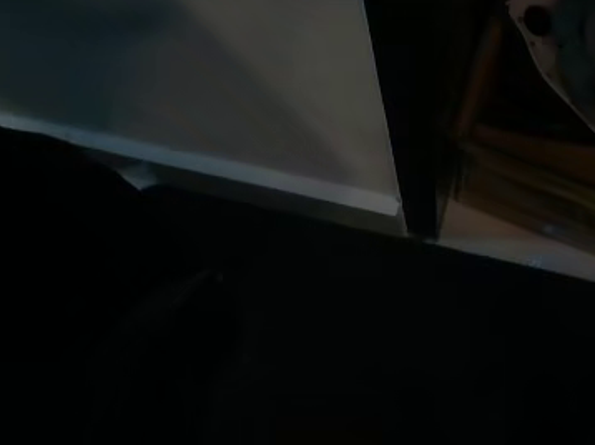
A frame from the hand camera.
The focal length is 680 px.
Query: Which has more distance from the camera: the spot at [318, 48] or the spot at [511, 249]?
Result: The spot at [511, 249], by depth.
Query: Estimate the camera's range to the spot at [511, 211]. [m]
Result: Its depth is about 0.659 metres.
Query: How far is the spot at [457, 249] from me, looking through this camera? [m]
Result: 0.702 metres from the camera.
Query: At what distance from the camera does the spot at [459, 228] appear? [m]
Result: It's 0.706 metres away.
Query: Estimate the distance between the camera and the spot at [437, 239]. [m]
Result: 0.710 metres, roughly.
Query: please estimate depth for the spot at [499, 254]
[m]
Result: It's about 0.688 metres away.
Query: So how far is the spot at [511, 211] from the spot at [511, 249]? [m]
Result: Looks like 0.048 metres.
